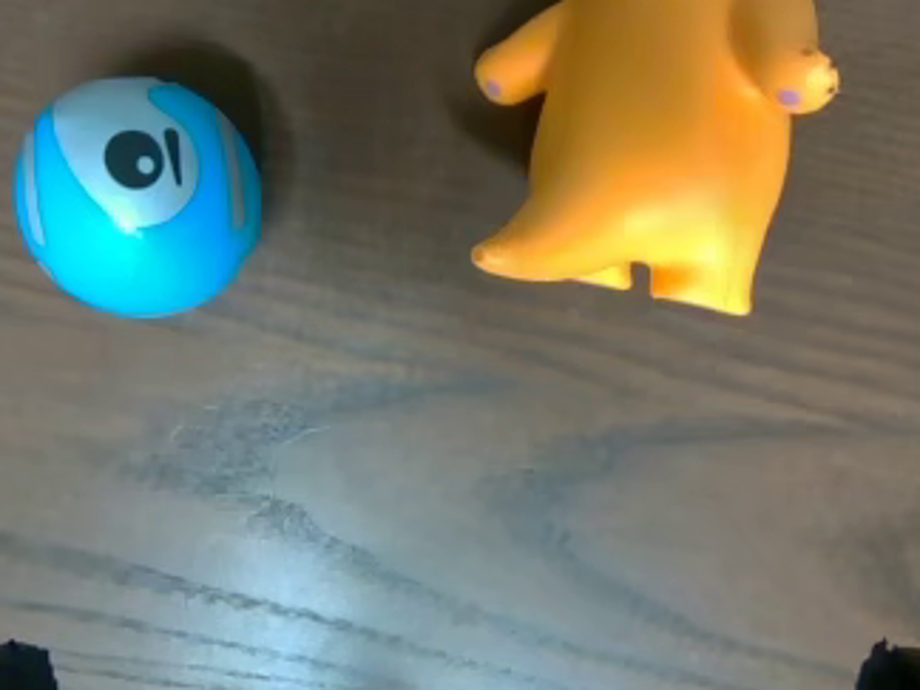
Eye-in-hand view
the way the yellow toy has to move sideways to be horizontally centred in the shot: left.
For the blue ball versus the yellow toy in the camera frame, the vertical direction is down.
Left/right direction to push the yellow toy to the blue ball: left.
